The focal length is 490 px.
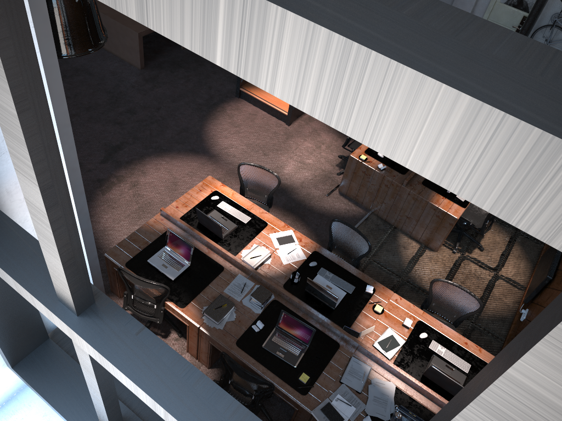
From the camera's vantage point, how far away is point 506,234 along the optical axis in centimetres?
750

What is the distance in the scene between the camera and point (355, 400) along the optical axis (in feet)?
15.0

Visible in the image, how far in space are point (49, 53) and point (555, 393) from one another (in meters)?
1.85

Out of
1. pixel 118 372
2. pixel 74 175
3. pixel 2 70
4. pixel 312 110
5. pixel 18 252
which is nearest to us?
pixel 312 110

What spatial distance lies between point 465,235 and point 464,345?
2.46 meters

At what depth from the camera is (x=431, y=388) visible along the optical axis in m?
4.78

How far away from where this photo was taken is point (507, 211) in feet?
0.91

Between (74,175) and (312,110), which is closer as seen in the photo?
(312,110)

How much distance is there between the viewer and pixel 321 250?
577cm

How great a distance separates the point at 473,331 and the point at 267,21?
6.62 metres

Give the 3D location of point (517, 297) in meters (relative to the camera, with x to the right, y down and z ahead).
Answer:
(3.25, 1.20, 6.69)

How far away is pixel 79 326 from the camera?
3.36 feet

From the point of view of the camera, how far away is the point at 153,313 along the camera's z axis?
16.9 feet

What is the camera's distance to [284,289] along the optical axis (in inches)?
205

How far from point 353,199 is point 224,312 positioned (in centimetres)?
328

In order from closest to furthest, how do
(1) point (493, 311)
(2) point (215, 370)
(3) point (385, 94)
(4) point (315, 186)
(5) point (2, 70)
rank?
(3) point (385, 94) → (5) point (2, 70) → (2) point (215, 370) → (1) point (493, 311) → (4) point (315, 186)

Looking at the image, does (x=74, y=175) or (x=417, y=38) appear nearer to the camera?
(x=417, y=38)

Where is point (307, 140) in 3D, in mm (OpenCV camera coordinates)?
(456, -1198, 8332)

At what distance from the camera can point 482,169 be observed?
271 millimetres

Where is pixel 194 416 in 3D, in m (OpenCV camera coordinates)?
(-0.17, 0.40, 0.93)

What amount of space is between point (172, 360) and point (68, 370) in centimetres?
95

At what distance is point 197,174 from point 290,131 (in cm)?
195

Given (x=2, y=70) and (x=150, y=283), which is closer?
(x=2, y=70)
